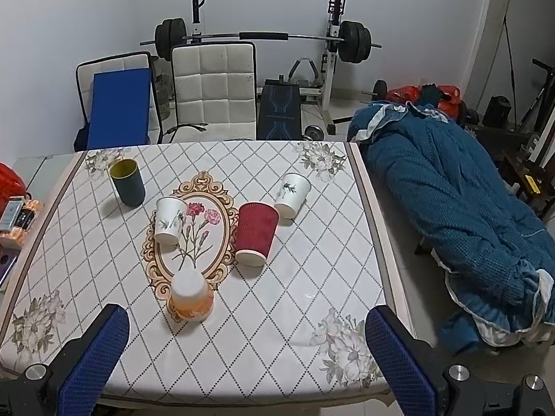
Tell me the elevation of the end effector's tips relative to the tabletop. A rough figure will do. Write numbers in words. Forty-two centimetres.
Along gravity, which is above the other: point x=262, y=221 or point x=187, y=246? Point x=262, y=221.
